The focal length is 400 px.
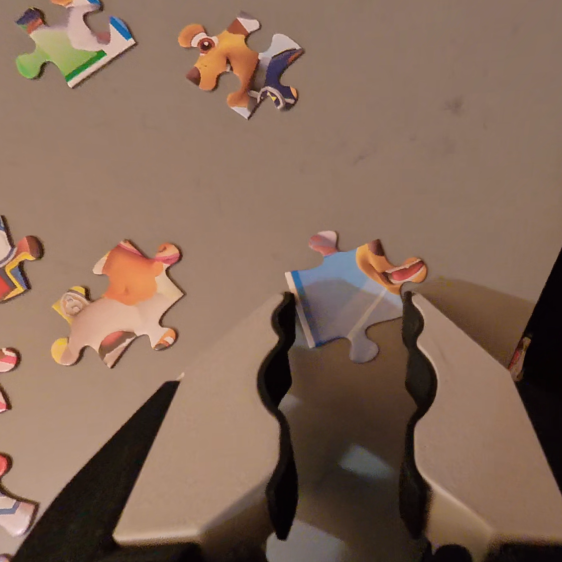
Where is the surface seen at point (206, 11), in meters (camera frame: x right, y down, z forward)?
(-0.027, -0.111, 0.198)

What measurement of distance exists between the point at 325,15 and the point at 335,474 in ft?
0.62

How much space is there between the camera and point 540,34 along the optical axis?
0.558ft

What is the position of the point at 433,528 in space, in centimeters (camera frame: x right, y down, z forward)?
(2.7, 4.4, 6.2)

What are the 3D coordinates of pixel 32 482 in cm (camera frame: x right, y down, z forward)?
(-8.7, 7.4, 15.5)

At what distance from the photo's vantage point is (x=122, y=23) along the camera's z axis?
0.662 ft

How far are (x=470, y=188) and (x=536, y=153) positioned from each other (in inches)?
1.25

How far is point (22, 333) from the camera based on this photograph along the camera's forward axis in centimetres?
17.1

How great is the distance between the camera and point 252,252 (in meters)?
0.17

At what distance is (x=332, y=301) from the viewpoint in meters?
0.15

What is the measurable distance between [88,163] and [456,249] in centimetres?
15.0

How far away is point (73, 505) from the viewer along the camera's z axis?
70 millimetres

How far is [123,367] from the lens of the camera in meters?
0.16

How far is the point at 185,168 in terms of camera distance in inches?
7.06

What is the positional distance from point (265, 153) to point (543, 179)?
0.370ft

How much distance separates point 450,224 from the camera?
0.504ft

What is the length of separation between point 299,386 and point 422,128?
0.12m
